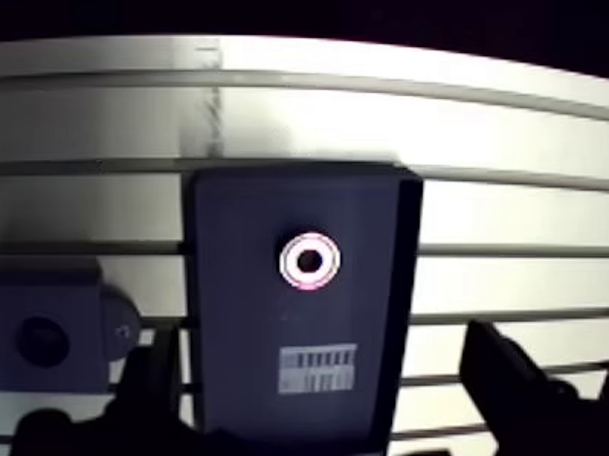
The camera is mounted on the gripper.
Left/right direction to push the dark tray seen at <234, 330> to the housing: left.
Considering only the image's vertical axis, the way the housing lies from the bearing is down.
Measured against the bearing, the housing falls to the left in the image.
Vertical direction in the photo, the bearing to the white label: down.
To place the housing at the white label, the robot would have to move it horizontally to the right in the image.
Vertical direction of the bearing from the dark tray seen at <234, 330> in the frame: up
